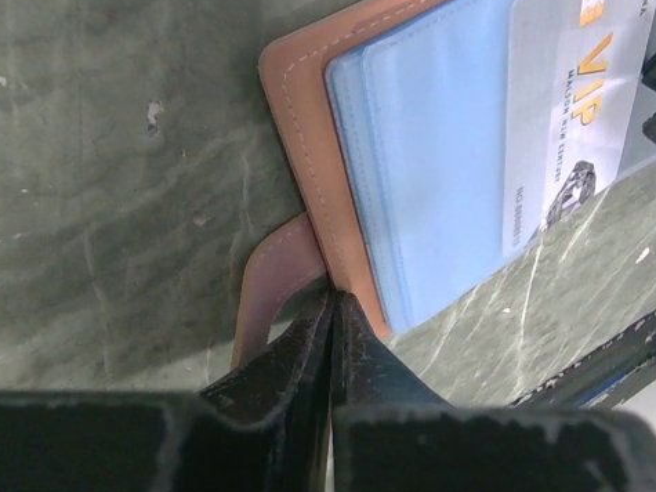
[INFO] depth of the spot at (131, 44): 3 inches
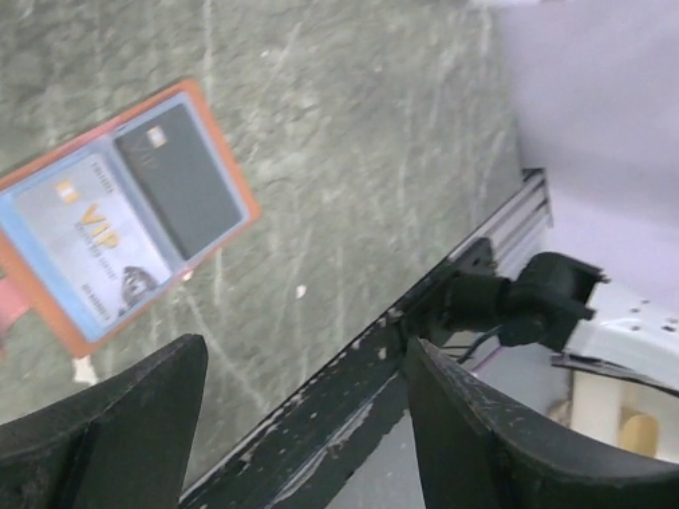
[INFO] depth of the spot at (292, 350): 17 inches
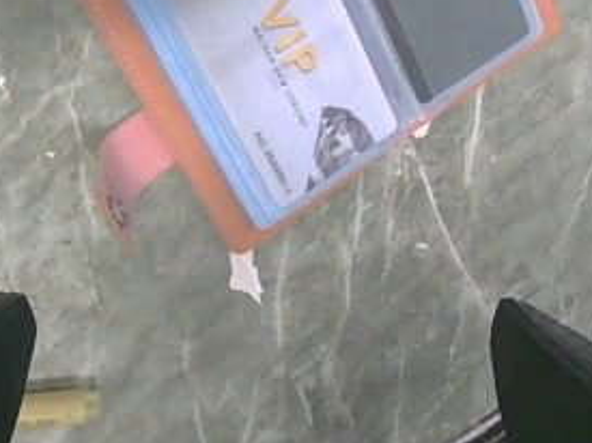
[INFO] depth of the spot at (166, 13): 10 inches
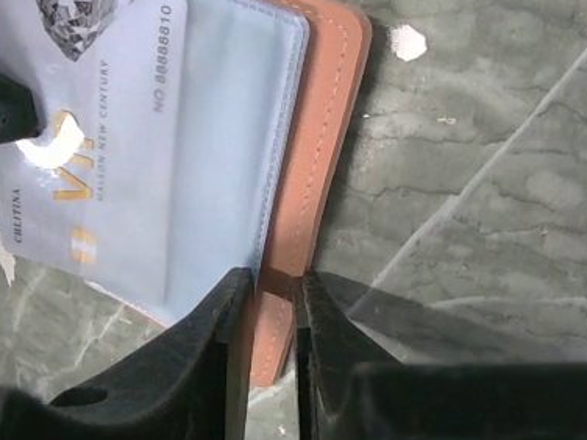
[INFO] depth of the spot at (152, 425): 2 inches
